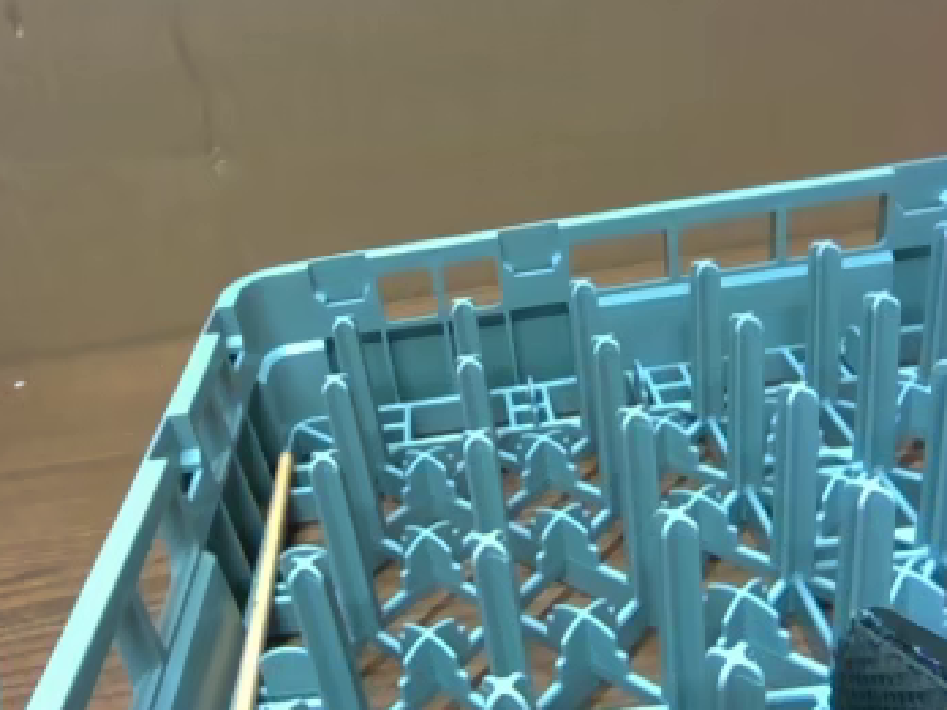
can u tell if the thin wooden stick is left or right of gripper Left, as far as I can tell.
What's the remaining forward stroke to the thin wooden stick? I'd say 145 millimeters.
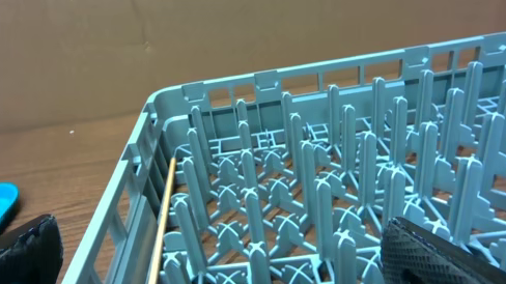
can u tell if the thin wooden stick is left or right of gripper Left, as far as I can tell.
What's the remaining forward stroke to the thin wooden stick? I'd say 143 millimeters.
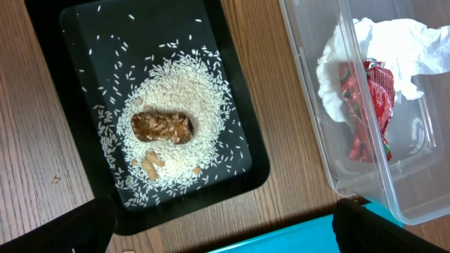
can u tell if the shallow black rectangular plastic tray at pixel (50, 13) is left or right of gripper Left, as far as I can tell.
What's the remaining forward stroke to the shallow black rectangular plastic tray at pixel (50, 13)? I'd say 203 millimeters.
